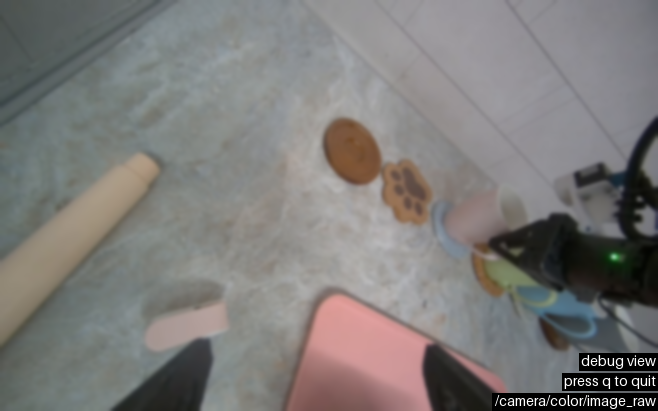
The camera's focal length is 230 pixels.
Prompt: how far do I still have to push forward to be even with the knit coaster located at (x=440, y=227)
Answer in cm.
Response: 31.6

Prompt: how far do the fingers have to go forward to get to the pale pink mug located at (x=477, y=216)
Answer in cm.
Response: 28.3

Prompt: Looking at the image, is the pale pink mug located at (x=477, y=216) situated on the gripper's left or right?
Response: right

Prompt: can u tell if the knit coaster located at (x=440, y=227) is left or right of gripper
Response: right

